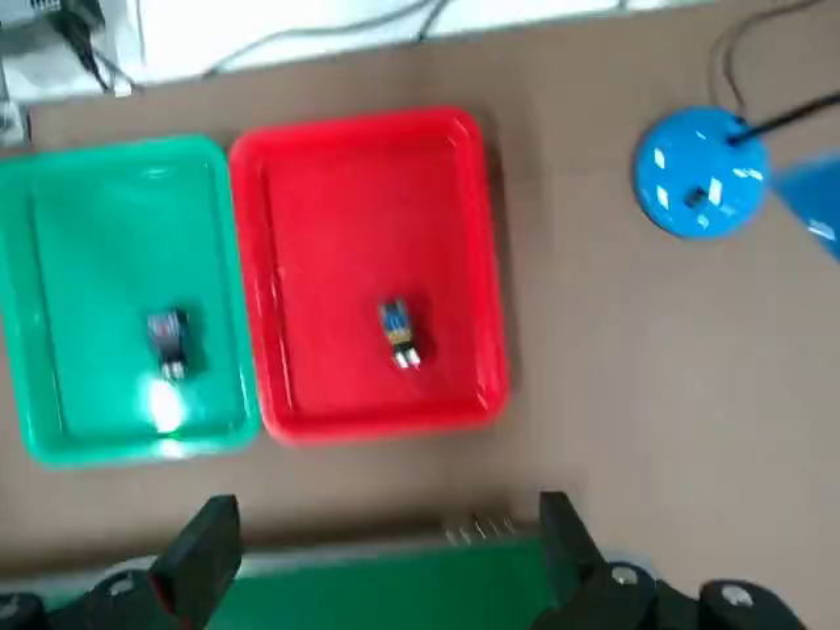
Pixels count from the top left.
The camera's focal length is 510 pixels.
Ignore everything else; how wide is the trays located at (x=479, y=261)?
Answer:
10.4 inches.
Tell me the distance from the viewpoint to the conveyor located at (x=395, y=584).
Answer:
19.9 inches.
